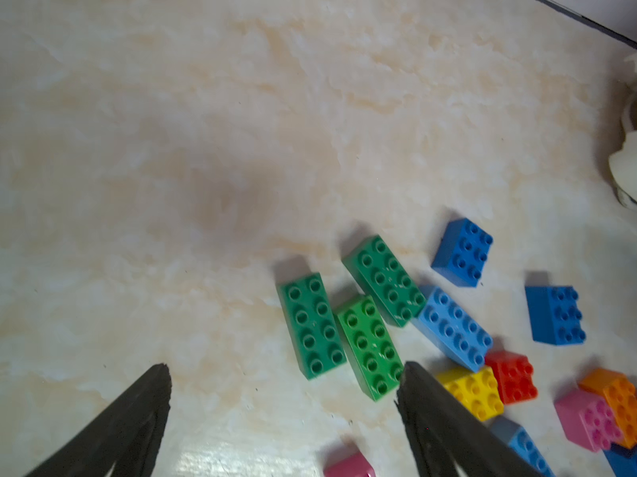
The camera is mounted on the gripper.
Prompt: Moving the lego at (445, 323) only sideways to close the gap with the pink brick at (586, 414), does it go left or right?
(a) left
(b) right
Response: (b)

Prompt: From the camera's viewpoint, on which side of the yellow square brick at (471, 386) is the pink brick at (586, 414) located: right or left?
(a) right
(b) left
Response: (a)

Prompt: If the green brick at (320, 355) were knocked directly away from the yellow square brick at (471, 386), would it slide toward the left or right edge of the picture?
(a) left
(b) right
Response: (a)

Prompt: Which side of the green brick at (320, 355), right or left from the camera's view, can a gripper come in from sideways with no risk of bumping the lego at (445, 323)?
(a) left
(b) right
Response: (a)

